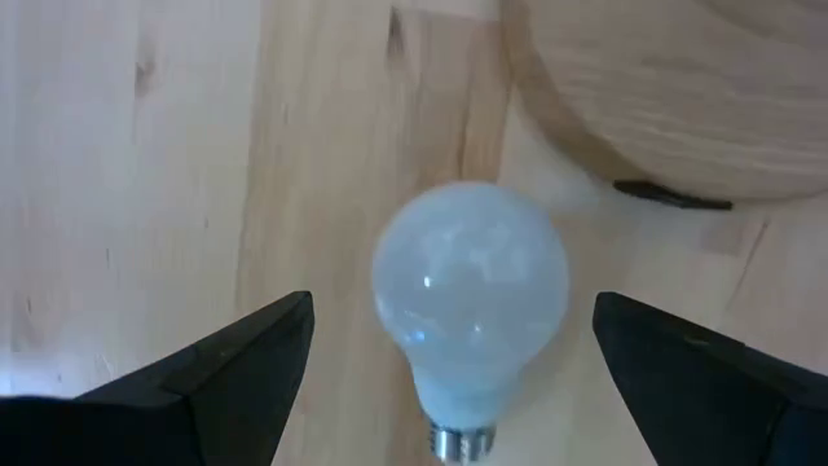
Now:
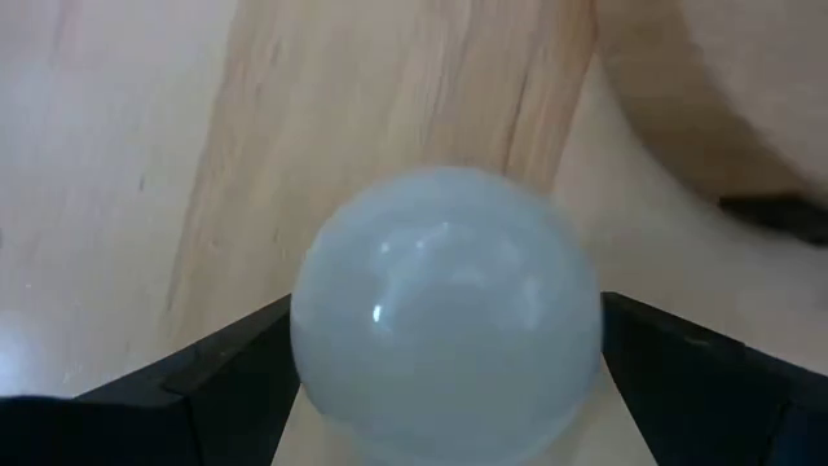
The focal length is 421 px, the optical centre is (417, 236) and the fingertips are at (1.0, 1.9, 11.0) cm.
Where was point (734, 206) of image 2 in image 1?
[622, 185]
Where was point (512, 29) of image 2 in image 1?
[452, 76]
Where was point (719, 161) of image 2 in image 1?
[598, 159]
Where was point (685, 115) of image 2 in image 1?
[570, 131]
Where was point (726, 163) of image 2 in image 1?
[602, 161]
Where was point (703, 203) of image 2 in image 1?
[604, 183]
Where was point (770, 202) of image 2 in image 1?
[637, 184]
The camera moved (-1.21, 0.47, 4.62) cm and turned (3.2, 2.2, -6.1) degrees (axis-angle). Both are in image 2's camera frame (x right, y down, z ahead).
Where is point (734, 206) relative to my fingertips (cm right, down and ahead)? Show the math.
In image 1: (622, 185)
Lens distortion: small
Without the rotation = (622, 185) rotated by (-3.2, -2.2, 6.1) degrees = (605, 230)
Disparity in x = 605 - 734 = -129 px
Pixels from centre = 605 - 417 = 188 px
Depth = (focal length × move right - pixels from centre × move ahead) / disparity = (421 × (-1.21) - 188 × 4.62) / (-129) = (-509.41 - 868.56) / (-129) = -1377.97 / (-129) = 10.7 cm
Right of the camera = (x - centre x) × depth / focal length = (734 - 417) × 10.7 / 421 = 8.1 cm
Down from the camera = (y - centre y) × depth / focal length = (206 - 236) × 10.7 / 421 = -0.8 cm
From the fingertips = (right, down, depth) - fingertips = (8.1, -0.8, 10.7) - (1.0, 1.9, 11.0) = (7.1, -2.7, -0.3) cm
Is that point where the fingertips would close? no
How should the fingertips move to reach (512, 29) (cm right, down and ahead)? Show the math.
In image 1: (452, 76)
Lens distortion: small
Without the rotation = (452, 76) rotated by (-3.2, -2.2, 6.1) degrees = (450, 106)
Disparity in y = 106 - 29 = 77 px
Pixels from centre = 106 - 236 = -130 px
Depth = (focal length × move down - pixels from centre × move ahead) / disparity = (421 × 0.47 - (-130) × 4.62) / 77 = (197.87 - (-600.6)) / 77 = 798.47 / 77 = 10.4 cm
Right of the camera = (x - centre x) × depth / focal length = (512 - 417) × 10.4 / 421 = 2.3 cm
Down from the camera = (y - centre y) × depth / focal length = (29 - 236) × 10.4 / 421 = -5.1 cm
From the fingertips = (right, down, depth) - fingertips = (2.3, -5.1, 10.4) - (1.0, 1.9, 11.0) = (1.3, -7.0, -0.6) cm
Is that point where the fingertips would close? no
